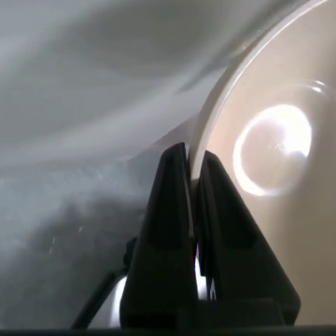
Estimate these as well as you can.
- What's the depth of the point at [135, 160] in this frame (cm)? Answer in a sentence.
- Along the camera's viewing axis, the point at [135, 160] is 79.9 centimeters out.
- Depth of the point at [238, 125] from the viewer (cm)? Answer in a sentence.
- The point at [238, 125] lies at roughly 14.7 centimeters from the camera.
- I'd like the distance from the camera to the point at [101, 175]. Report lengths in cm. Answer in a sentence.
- The point at [101, 175] has a depth from the camera of 75.6 centimeters.
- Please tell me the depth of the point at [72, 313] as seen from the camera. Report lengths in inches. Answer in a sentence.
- The depth of the point at [72, 313] is 27.3 inches.
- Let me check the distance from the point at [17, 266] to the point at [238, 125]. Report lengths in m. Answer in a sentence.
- The point at [238, 125] lies at a distance from the point at [17, 266] of about 0.665 meters.
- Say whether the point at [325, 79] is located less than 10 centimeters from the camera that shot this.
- No.
